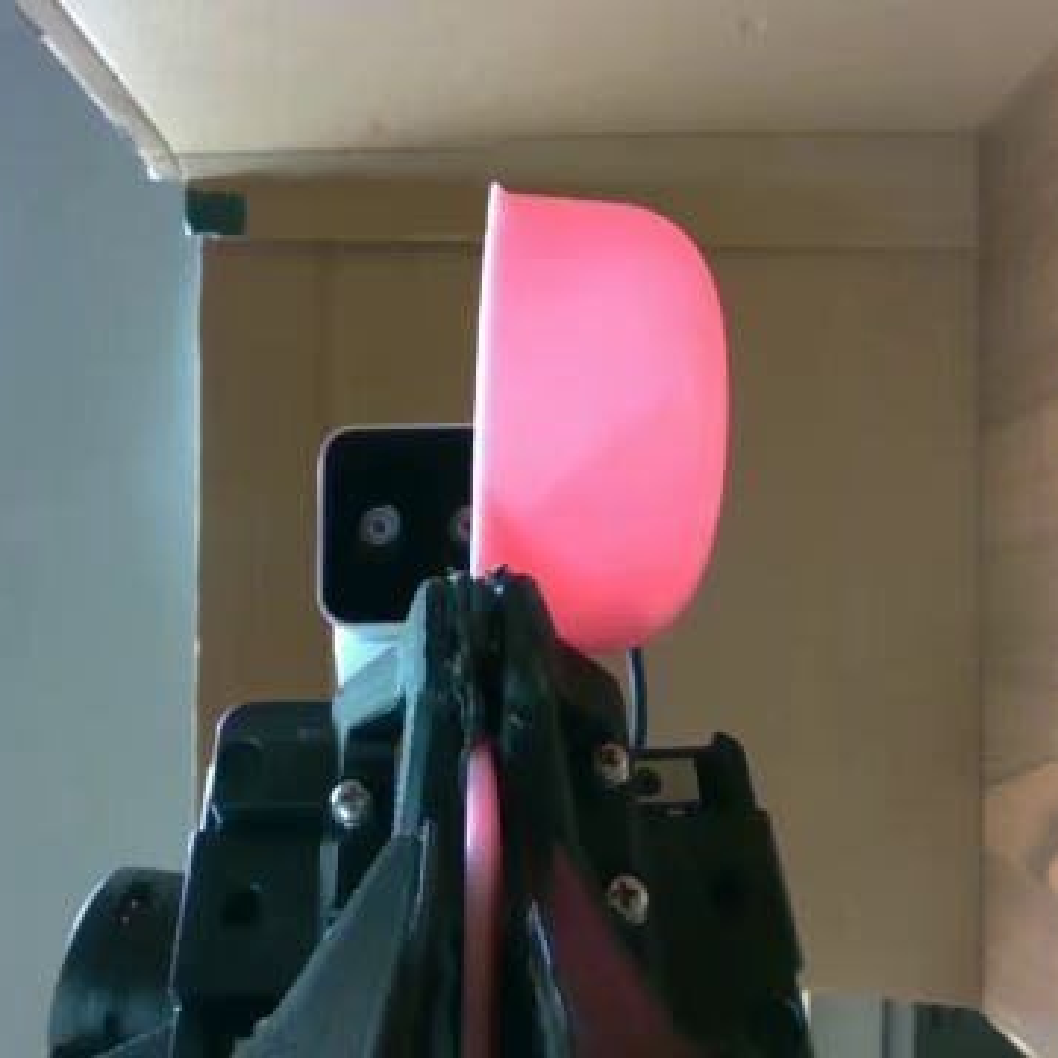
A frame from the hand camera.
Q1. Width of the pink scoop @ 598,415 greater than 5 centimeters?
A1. no

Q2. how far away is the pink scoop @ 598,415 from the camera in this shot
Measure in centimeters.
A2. 12.5

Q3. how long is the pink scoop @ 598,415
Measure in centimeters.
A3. 6.3

